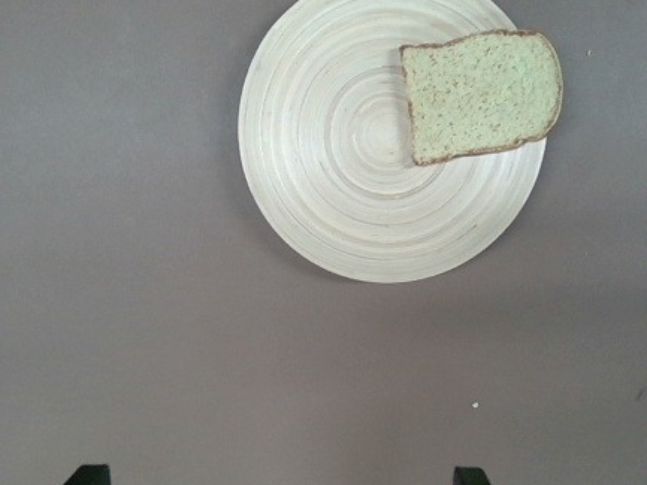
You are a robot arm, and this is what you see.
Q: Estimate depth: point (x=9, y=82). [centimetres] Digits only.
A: 61.0
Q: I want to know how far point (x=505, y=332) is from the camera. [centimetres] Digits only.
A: 64.1
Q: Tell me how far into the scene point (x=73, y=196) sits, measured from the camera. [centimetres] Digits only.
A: 62.6
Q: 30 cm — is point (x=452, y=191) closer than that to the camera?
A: nope
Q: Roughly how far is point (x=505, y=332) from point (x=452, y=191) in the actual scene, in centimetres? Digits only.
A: 17.2
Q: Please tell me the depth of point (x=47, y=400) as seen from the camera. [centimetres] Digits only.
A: 65.8
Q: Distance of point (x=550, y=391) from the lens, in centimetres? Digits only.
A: 64.8
